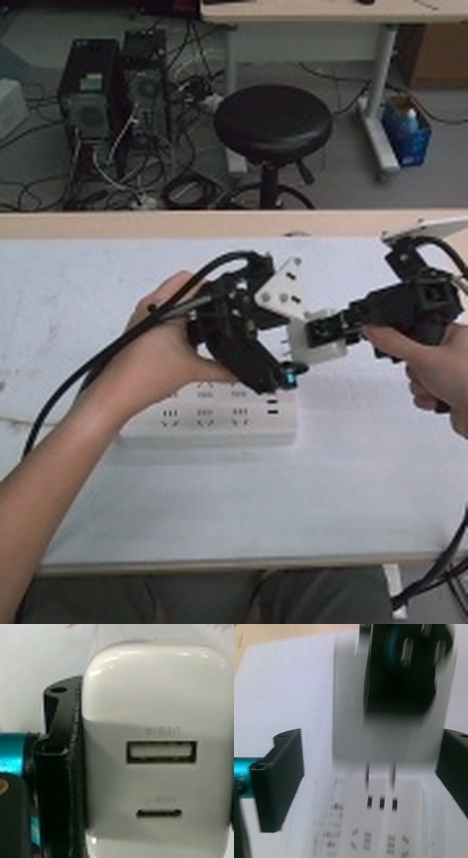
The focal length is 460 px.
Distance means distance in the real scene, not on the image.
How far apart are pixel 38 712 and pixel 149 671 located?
387 mm

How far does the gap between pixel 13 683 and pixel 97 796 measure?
1.397 ft

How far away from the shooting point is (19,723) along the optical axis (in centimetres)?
48.7

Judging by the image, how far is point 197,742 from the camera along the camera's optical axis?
94 mm

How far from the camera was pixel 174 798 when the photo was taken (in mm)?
99

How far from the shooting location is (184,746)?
94mm

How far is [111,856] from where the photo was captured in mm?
105

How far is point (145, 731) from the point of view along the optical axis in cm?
9.3

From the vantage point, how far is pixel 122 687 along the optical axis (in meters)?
0.089

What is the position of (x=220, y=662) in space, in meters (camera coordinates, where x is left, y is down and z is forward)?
(-0.020, -0.015, 0.088)

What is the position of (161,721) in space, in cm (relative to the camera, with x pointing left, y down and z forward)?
(-0.9, -0.4, 9.2)

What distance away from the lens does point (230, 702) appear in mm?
91

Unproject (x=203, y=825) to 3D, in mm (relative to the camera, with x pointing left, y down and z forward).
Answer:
(-19, 18, 101)

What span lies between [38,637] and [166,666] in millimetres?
409

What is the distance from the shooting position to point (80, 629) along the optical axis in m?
0.424

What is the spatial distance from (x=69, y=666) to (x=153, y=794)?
1.144ft

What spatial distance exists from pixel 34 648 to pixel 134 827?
1.331ft

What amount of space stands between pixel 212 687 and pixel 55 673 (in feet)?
1.221
